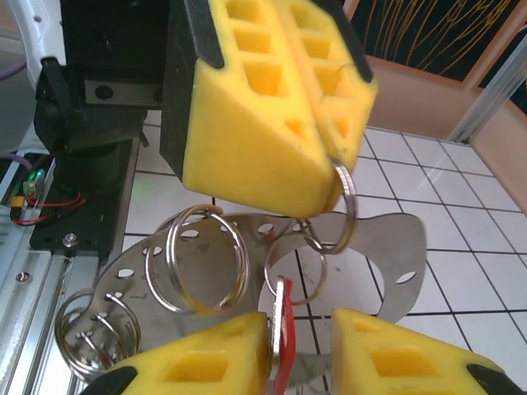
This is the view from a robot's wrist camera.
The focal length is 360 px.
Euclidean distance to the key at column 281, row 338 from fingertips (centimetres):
1.5
